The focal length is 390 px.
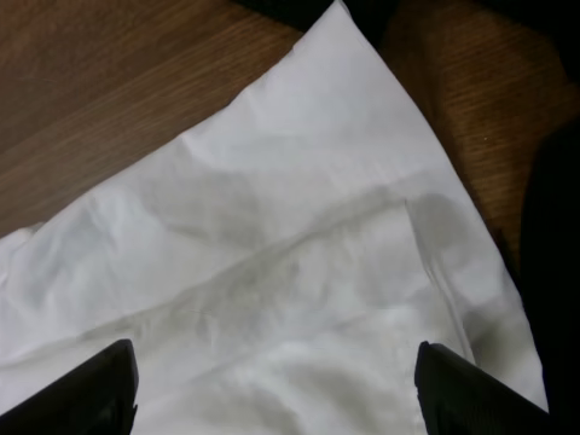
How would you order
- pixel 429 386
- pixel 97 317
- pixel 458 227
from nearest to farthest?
pixel 429 386, pixel 458 227, pixel 97 317

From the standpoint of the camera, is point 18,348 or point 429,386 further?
point 18,348

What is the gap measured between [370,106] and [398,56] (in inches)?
0.88

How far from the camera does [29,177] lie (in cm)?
23.8

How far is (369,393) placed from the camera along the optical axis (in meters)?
0.16

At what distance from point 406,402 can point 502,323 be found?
0.05 m

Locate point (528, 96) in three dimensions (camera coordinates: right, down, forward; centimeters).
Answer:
(8.6, -4.4, 14.2)

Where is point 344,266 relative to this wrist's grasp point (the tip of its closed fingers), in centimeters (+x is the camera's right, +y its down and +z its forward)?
(2.5, -1.4, 7.2)

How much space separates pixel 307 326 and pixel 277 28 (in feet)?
0.44

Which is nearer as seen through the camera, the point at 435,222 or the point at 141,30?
the point at 435,222

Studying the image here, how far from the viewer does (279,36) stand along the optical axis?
17.6cm

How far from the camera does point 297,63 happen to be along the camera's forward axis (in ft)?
0.57

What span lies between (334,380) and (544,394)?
7.8 cm

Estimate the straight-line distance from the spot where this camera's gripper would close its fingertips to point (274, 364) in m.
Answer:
0.09

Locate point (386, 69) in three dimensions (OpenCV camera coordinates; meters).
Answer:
(0.039, -0.060, 0.160)

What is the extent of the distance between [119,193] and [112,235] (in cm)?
2.3

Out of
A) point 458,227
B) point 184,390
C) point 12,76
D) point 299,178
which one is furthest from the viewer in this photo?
point 12,76

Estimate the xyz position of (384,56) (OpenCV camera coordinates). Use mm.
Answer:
(39, -66, 160)

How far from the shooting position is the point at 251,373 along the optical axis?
184 mm

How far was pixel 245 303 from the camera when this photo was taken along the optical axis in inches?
7.27

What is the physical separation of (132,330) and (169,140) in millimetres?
104

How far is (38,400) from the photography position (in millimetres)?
63

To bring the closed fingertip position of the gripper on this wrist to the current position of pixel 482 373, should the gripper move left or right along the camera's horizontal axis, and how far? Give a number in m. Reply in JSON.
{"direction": "right", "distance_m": 0.038}

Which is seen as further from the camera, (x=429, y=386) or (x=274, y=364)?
(x=274, y=364)

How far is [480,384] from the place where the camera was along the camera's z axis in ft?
0.23

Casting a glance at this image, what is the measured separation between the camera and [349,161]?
0.544ft

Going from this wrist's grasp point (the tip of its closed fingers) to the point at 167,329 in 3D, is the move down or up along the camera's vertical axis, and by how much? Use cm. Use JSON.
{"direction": "down", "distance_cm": 2.3}
